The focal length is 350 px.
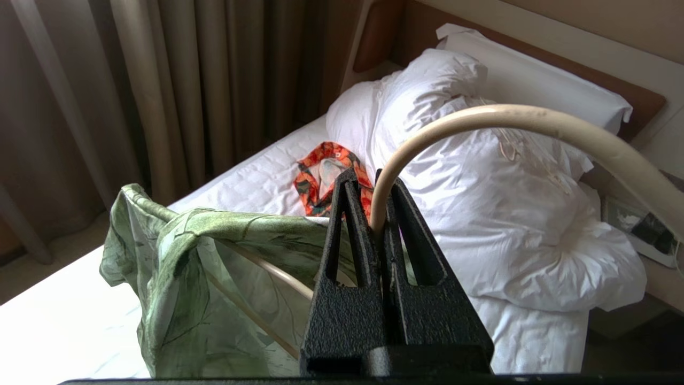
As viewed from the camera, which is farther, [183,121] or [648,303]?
[183,121]

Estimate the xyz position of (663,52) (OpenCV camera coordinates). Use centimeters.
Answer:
(114.1, -50.2, 122.4)

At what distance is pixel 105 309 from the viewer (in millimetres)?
774

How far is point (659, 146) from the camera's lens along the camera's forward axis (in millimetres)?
1378

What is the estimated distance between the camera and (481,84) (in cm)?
112.7

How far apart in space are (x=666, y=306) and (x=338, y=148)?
4.326 feet

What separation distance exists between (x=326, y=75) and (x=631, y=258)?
1722mm

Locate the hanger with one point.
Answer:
[513,120]

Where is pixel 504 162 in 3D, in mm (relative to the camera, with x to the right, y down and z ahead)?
(436, -85, 932)

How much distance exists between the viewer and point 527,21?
1392mm

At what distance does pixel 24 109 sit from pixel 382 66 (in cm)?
151.9

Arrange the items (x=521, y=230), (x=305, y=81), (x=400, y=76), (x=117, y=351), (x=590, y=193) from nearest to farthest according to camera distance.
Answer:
(x=117, y=351)
(x=521, y=230)
(x=400, y=76)
(x=590, y=193)
(x=305, y=81)

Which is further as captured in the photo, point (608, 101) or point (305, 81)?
point (305, 81)

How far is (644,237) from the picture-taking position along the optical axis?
4.521ft

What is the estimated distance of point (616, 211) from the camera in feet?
4.820

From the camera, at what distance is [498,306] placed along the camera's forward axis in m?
0.969

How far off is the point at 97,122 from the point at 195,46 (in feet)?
1.860

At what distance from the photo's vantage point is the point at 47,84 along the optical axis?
54.19 inches
